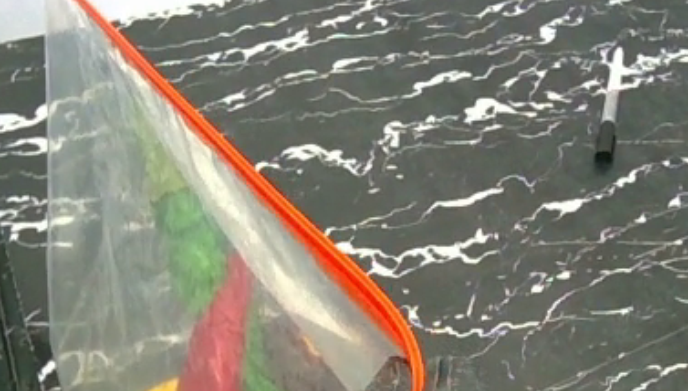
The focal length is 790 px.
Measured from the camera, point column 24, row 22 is 30 inches away.
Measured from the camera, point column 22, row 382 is 18 inches away.
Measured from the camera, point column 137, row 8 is 30 inches away.
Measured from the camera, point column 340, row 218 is 21 inches away.
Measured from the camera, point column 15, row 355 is 18 inches away.
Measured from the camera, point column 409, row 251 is 20 inches away.
